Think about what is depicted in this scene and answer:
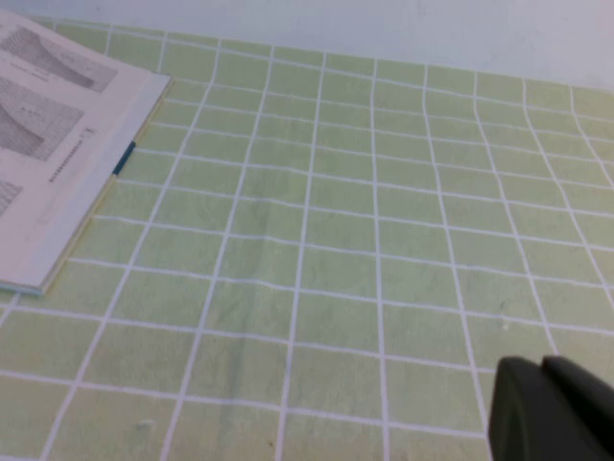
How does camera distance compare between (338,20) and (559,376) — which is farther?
(338,20)

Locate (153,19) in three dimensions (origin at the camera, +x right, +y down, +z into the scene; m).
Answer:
(-0.138, -0.205, 0.538)

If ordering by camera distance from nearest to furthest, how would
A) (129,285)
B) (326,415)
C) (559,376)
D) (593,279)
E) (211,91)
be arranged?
(559,376), (326,415), (129,285), (593,279), (211,91)

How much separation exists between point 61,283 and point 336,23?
358mm

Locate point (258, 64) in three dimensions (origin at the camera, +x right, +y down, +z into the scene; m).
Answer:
(-0.042, -0.164, 0.534)

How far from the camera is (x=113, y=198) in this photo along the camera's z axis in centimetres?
37.8

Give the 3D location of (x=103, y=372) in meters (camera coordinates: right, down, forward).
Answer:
(-0.096, 0.061, 0.279)

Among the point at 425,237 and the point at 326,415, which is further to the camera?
the point at 425,237

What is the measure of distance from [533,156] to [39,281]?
1.272ft

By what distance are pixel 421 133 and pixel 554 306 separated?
20.0 centimetres

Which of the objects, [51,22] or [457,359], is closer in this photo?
[457,359]

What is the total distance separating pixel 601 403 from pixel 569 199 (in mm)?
389

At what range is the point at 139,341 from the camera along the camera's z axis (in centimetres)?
29.5

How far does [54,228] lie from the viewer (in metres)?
0.350

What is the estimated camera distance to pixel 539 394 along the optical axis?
0.322 feet

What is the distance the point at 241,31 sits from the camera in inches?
21.51

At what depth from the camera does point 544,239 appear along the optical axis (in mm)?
405

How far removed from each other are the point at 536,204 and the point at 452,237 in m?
0.088

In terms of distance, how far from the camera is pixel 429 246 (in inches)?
15.09

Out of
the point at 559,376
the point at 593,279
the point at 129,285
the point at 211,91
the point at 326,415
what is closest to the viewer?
the point at 559,376

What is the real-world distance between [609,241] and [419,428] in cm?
22.7

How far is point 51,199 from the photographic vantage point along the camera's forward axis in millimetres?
369

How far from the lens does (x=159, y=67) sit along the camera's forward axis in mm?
515
